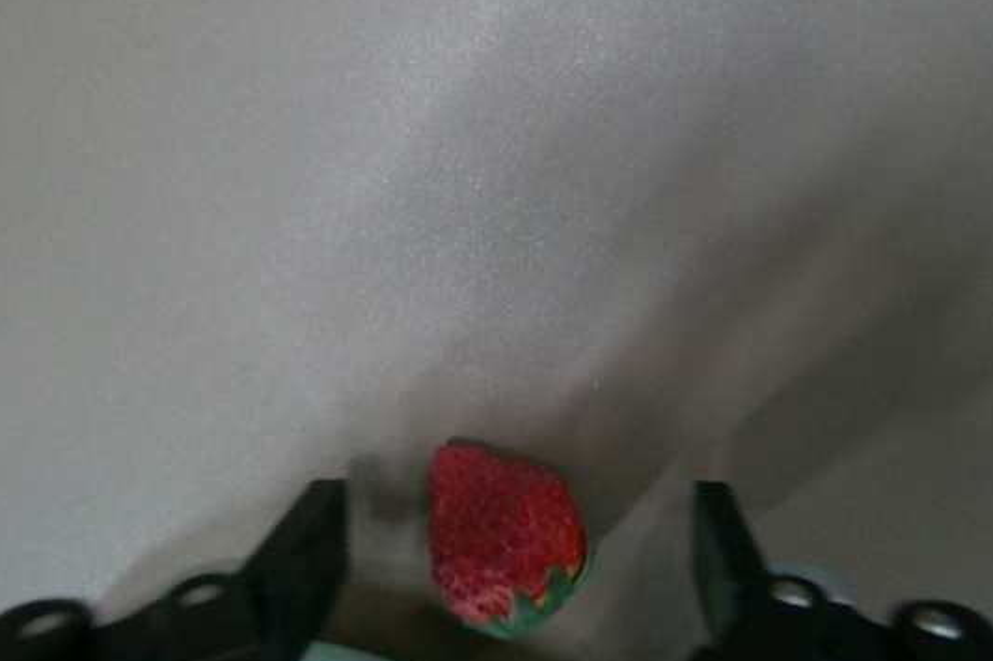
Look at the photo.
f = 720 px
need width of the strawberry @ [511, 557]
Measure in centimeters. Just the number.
3.1
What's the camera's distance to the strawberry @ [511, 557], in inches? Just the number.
5.5
